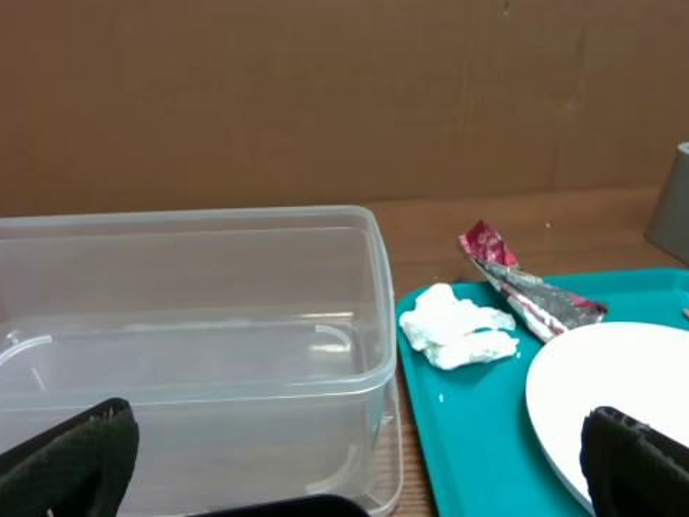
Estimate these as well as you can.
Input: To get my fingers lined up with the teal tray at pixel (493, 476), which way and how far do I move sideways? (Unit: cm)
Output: Measured sideways from the fingers, the position of the teal tray at pixel (493, 476) is 7.6 cm right.
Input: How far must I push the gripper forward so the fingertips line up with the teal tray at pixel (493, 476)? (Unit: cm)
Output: Along where the gripper points, the separation between its tips and the teal tray at pixel (493, 476) is 11.5 cm.
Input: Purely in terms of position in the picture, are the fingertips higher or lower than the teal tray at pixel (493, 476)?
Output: The fingertips are higher in the picture.
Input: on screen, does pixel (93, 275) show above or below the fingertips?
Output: Pixel (93, 275) appears above the fingertips in the photo.
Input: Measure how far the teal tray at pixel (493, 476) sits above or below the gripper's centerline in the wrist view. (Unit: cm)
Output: In the gripper's own frame, the teal tray at pixel (493, 476)'s up/down displacement from the approach line is 15.8 cm down.
